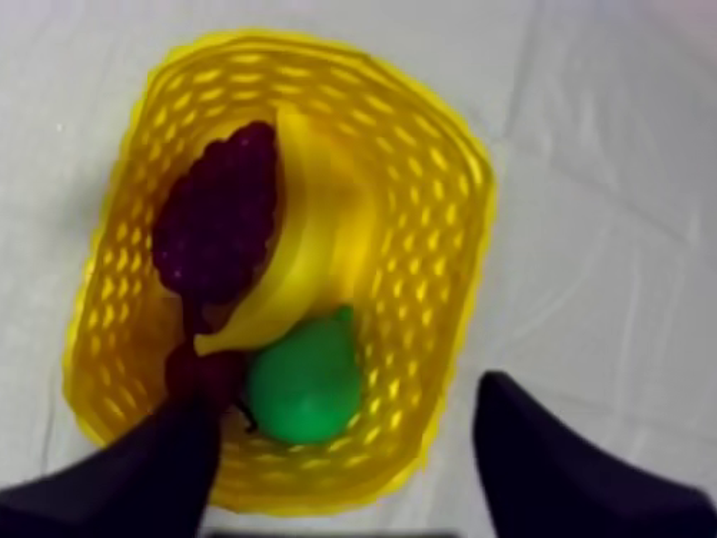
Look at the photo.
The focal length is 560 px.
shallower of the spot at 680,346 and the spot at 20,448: The spot at 20,448
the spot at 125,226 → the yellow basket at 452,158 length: 169mm
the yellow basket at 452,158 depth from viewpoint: 289mm
